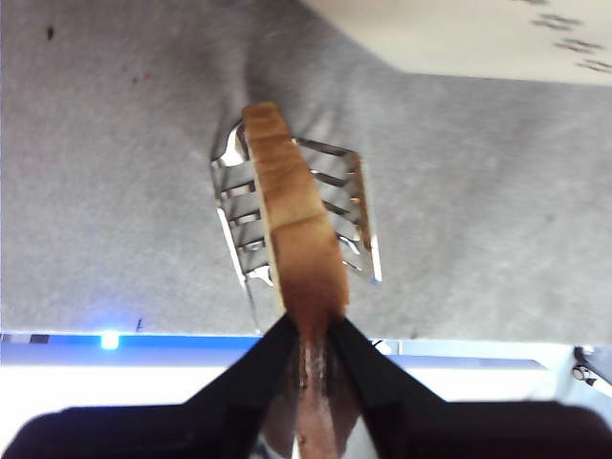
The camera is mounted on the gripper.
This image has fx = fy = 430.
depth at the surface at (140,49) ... 0.212 meters
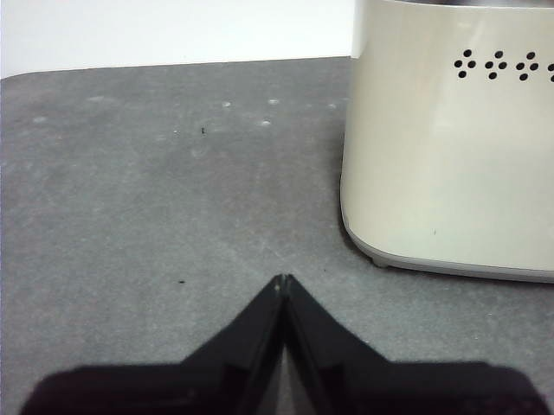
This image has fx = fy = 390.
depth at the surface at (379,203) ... 0.240 meters
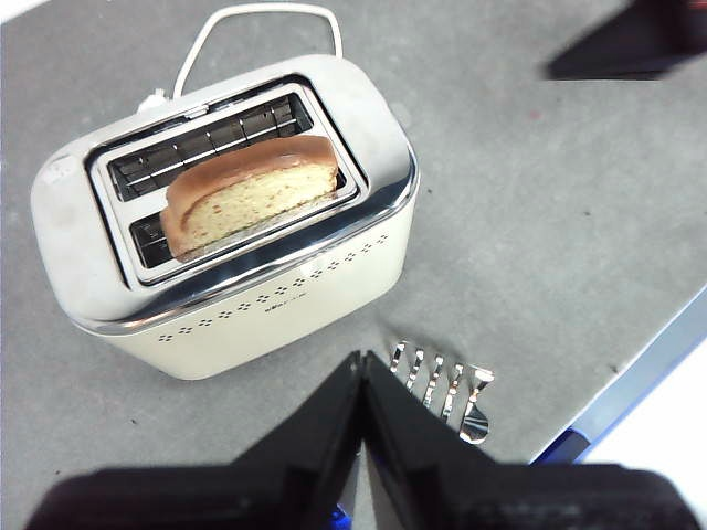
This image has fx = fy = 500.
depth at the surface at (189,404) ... 0.453 meters
